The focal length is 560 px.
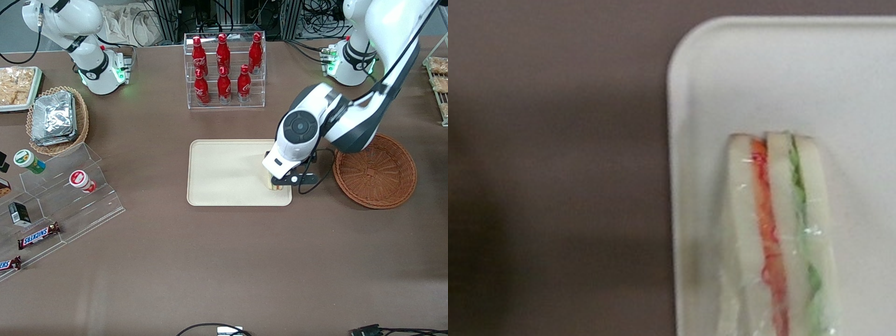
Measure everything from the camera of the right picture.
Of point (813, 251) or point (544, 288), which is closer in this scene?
point (813, 251)

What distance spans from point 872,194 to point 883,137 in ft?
0.110

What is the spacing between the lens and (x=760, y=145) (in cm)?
30.5

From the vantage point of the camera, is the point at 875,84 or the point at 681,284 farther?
the point at 681,284

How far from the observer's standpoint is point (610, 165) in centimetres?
33.4

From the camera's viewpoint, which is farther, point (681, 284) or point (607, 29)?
point (681, 284)

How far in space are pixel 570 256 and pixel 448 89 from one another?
0.123 metres

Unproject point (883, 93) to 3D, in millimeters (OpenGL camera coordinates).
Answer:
(114, 40, -292)

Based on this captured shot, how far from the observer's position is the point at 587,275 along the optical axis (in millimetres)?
358

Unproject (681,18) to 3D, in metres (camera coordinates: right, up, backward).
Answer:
(0.006, 0.080, -0.303)

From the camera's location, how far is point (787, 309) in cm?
25.5

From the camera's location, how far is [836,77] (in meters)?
0.294

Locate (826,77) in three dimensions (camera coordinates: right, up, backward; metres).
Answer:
(0.083, 0.048, -0.295)

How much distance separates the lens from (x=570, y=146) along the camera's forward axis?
335 mm

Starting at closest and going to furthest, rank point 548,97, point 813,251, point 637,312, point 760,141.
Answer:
1. point 813,251
2. point 760,141
3. point 548,97
4. point 637,312

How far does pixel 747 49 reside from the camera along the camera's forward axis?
299 mm

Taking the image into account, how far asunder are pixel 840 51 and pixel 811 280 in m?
0.122

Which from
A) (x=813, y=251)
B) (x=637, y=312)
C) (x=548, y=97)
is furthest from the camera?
(x=637, y=312)

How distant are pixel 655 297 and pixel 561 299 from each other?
0.204ft

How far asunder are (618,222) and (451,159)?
0.358 feet

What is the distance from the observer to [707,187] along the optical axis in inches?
12.76

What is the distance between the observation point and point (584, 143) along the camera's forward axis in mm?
333

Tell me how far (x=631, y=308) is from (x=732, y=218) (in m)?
0.113
